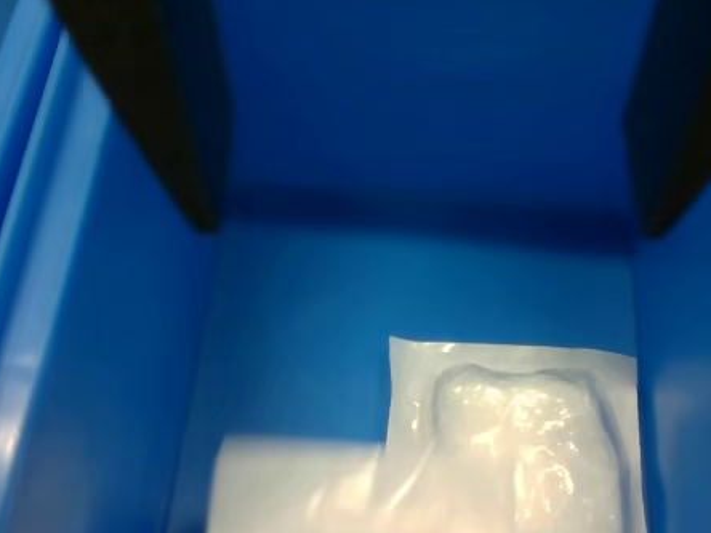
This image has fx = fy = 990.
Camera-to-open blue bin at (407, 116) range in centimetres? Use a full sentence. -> The open blue bin at (407, 116) has a depth from the camera of 26.7 centimeters.
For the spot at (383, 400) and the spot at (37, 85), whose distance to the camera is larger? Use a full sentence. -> Of the spot at (383, 400) and the spot at (37, 85), the more remote from the camera is the spot at (383, 400).
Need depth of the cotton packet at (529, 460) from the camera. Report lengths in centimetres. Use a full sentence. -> In this image, the depth of the cotton packet at (529, 460) is roughly 23.8 centimeters.
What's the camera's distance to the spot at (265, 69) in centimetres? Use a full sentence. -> From where the picture was taken, the spot at (265, 69) is about 25.5 centimeters away.
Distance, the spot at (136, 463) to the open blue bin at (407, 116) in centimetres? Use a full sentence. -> In the real scene, the spot at (136, 463) and the open blue bin at (407, 116) are separated by 11.3 centimeters, point to point.
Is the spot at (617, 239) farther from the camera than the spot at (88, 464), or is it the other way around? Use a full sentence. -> Comparing the spot at (88, 464) and the spot at (617, 239), the more distant object is the spot at (617, 239).
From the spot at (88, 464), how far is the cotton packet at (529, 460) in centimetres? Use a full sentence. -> From the spot at (88, 464) to the cotton packet at (529, 460) it is 10.4 centimeters.
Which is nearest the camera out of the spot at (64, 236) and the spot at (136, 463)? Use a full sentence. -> Between the spot at (136, 463) and the spot at (64, 236), the nearer to the camera turns out to be the spot at (64, 236).
